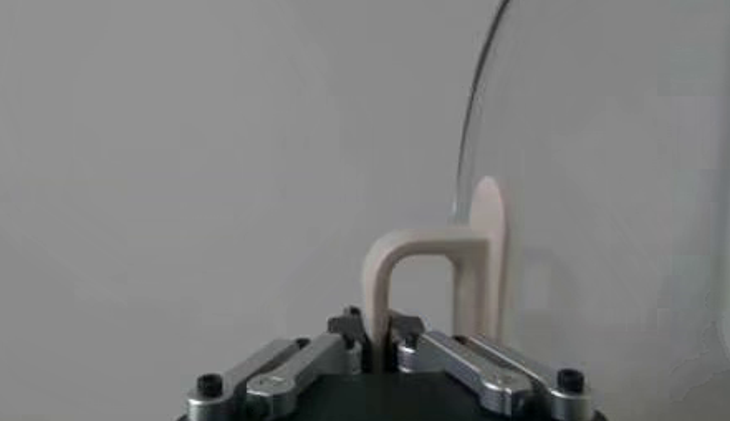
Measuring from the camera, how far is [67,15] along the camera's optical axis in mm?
607

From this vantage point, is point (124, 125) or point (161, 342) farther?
point (161, 342)

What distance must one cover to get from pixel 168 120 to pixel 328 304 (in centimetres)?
28.7

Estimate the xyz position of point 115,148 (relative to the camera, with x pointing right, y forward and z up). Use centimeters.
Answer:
(-29.5, 62.8, 7.3)

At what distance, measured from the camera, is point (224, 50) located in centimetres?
60.3

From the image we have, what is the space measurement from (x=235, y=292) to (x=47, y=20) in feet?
1.268

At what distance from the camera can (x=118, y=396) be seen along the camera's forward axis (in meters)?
0.707

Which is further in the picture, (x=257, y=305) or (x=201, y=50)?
(x=257, y=305)

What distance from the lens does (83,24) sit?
60.8 centimetres

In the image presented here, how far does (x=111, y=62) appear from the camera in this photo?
2.010 ft

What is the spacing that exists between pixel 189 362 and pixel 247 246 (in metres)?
0.180

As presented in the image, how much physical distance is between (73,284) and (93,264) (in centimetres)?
4.1

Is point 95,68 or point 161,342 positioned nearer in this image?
point 95,68

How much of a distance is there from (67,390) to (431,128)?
0.583 m

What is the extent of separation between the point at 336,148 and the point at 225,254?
0.183m

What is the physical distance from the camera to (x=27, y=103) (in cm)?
62.8

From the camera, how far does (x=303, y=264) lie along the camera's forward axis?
2.107 feet

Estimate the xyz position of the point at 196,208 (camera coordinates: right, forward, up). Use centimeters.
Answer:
(-19.9, 63.3, 0.3)

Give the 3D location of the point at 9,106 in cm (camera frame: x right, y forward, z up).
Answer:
(-42.8, 63.0, 12.4)

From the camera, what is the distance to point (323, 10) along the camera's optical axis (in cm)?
58.9

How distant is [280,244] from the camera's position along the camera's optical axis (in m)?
0.637
